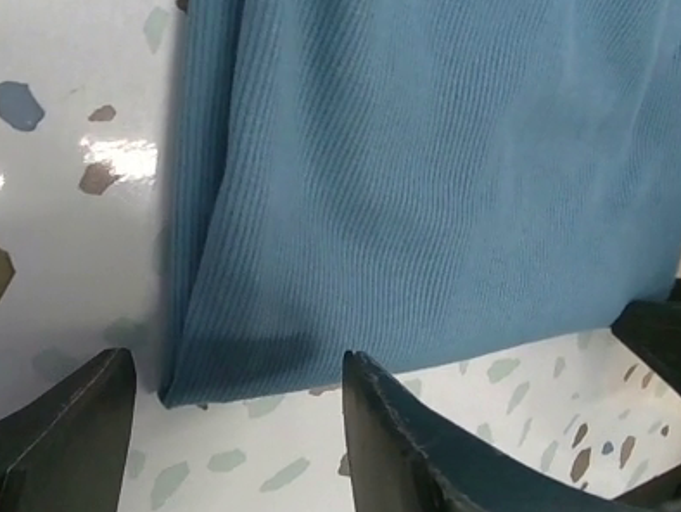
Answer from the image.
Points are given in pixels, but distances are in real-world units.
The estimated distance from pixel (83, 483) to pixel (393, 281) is 9.5 centimetres.
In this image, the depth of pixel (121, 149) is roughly 13.0 centimetres.
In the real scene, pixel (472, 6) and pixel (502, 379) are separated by 13.7 centimetres, point to point.
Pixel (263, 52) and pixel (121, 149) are 3.5 centimetres apart.
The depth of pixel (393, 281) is 17.6 centimetres.
